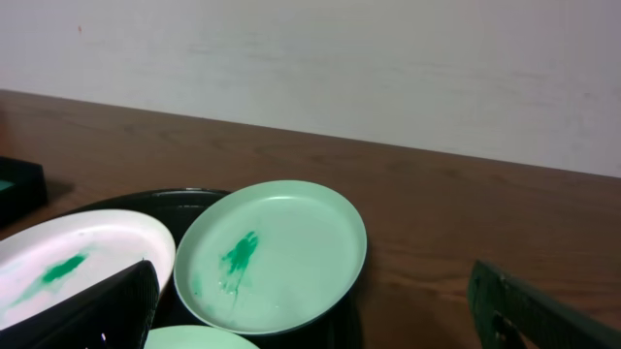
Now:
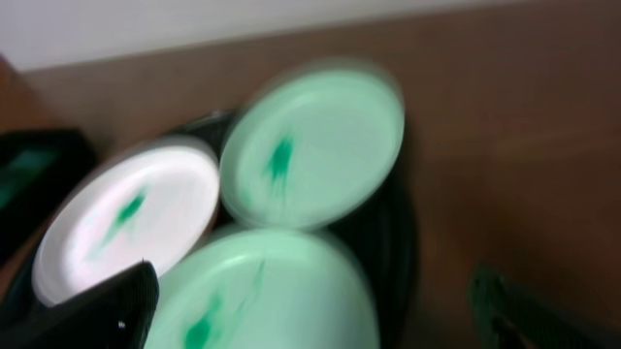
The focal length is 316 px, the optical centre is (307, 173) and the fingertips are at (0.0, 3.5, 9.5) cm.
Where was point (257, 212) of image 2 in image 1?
[204, 304]
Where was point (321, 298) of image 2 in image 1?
out of view
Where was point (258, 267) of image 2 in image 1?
out of view
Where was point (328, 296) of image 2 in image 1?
out of view
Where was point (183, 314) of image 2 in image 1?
out of view
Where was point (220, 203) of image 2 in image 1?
[168, 284]
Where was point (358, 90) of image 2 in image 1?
[330, 206]
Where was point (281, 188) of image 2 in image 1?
[236, 283]
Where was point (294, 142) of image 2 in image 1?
[259, 239]
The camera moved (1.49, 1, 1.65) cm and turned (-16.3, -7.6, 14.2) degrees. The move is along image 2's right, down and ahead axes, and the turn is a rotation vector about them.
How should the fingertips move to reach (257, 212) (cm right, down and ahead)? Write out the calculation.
Match in image 1: (204, 304)
Lens distortion: small
Without the rotation = (204, 304) rotated by (16.3, 7.6, -14.2) degrees = (275, 220)
Shift in x = 275 - 257 = 18 px
Pixels from centre = 275 - 307 = -32 px
Depth = (focal length × move right - pixels from centre × move ahead) / shift = (316 × 1.49 - (-32) × 1.65) / 18 = (470.84 - (-52.8)) / 18 = 523.64 / 18 = 29.1 cm
Right of the camera = (x - centre x) × depth / focal length = (257 - 307) × 29.1 / 316 = -4.6 cm
Down from the camera = (y - centre y) × depth / focal length = (212 - 173) × 29.1 / 316 = 3.6 cm
Offset = (right, down, depth) - fingertips = (-4.6, 3.6, 29.1) - (0.0, 3.5, 9.5) = (-4.6, 0.1, 19.6) cm
Between the fingers? no
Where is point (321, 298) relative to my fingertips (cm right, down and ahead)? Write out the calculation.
Match in image 1: out of view, so can't triangulate
Depth by eye ≈ 21.1 cm
Right of the camera = (x - centre x) × depth / focal length = (321 - 307) × 21.1 / 316 = 0.9 cm
Down from the camera = (y - centre y) × depth / focal length = (298 - 173) × 21.1 / 316 = 8.3 cm
Offset = (right, down, depth) - fingertips = (0.9, 8.3, 21.1) - (0.0, 3.5, 9.5) = (0.9, 4.8, 11.6) cm
Between the fingers? no
